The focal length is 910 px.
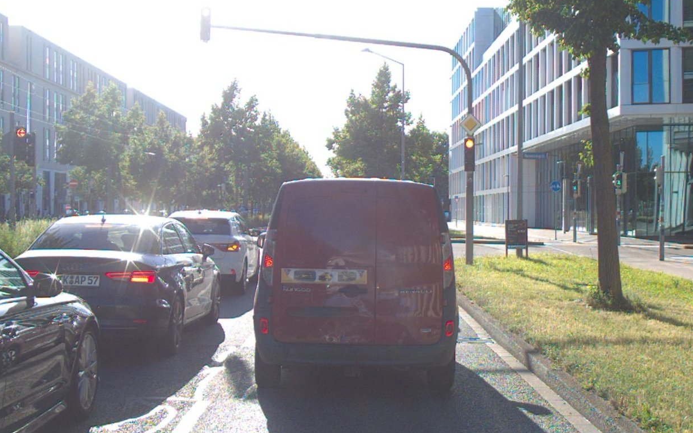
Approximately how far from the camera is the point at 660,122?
5312 centimetres

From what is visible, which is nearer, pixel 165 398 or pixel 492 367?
pixel 165 398

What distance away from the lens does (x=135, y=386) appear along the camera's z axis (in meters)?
8.02

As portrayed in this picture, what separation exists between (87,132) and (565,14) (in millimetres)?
59002

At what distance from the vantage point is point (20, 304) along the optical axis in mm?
5678

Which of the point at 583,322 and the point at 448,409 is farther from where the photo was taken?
the point at 583,322

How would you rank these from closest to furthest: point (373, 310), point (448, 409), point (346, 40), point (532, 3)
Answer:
point (448, 409), point (373, 310), point (532, 3), point (346, 40)

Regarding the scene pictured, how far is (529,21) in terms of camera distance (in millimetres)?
14234

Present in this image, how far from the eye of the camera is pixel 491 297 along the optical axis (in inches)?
575

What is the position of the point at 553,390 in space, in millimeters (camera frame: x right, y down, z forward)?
(1842, 1473, 8040)

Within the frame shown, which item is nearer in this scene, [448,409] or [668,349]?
[448,409]

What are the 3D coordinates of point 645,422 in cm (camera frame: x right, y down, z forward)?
(206, 136, 625)

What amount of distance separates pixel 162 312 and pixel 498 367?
3.41 metres

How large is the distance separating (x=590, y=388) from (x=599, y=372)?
500 mm

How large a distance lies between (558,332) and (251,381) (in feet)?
13.2

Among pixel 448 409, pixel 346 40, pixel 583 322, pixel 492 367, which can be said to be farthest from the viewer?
pixel 346 40

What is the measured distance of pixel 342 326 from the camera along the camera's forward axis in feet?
24.5

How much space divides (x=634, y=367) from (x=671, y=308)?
6443 millimetres

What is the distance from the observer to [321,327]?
24.5 ft

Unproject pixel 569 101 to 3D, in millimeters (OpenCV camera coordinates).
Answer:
(15268, -7554, 61920)

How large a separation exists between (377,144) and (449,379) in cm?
5952

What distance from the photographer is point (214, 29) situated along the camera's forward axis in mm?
23559

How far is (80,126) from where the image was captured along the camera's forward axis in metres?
68.1
